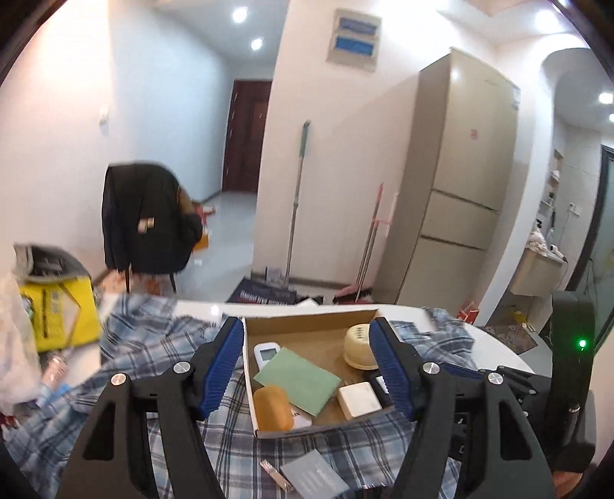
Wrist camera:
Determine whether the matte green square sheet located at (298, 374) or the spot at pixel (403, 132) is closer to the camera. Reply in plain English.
I'd say the matte green square sheet located at (298, 374).
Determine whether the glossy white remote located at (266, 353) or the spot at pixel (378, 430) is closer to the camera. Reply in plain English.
I'd say the spot at pixel (378, 430).
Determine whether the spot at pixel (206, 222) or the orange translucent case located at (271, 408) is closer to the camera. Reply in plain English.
I'd say the orange translucent case located at (271, 408).
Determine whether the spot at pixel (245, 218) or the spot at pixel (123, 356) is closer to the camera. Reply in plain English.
I'd say the spot at pixel (123, 356).
